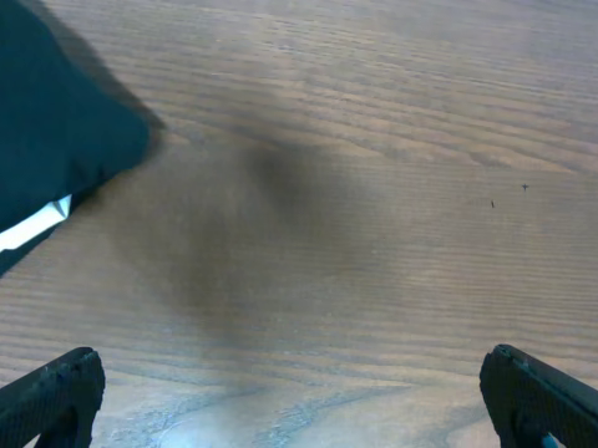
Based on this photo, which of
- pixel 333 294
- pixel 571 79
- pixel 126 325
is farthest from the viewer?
pixel 571 79

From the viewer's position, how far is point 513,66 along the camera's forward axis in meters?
0.394

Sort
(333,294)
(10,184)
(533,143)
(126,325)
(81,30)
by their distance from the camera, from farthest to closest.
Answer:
(533,143), (81,30), (333,294), (126,325), (10,184)

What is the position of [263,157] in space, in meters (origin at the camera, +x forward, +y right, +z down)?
(0.327, -0.029, -0.054)

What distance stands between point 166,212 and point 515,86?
0.341m

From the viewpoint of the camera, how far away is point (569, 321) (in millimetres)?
322

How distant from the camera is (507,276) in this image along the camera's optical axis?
1.068 feet

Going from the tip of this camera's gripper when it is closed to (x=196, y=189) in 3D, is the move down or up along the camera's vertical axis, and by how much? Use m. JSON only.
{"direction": "up", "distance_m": 0.060}

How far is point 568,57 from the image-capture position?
40.8 cm

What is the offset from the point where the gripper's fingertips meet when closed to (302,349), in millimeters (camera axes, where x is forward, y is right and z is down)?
(191, 4, 55)

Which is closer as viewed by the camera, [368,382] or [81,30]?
[368,382]

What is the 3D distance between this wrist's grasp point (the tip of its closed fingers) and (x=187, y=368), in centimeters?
20.1

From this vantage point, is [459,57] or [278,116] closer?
[278,116]

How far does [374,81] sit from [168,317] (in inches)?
10.43

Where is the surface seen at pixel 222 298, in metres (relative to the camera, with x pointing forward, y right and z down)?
(0.289, -0.055, 0.053)

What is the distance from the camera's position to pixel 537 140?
0.371m

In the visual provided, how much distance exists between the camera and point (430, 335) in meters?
0.302

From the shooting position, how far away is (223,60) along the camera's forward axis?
0.350 m

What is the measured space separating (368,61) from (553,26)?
21.4 centimetres

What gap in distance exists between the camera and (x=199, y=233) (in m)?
0.301

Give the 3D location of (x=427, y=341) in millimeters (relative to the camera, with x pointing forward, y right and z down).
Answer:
(301, 96, 88)

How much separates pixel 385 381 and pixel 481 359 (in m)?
0.077

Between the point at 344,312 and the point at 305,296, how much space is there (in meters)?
0.031

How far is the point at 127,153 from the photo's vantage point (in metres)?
0.255

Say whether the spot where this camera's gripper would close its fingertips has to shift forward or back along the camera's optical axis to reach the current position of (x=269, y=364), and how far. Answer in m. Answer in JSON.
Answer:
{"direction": "forward", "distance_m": 0.185}

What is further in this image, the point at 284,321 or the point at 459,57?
the point at 459,57

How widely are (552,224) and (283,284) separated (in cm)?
23.7
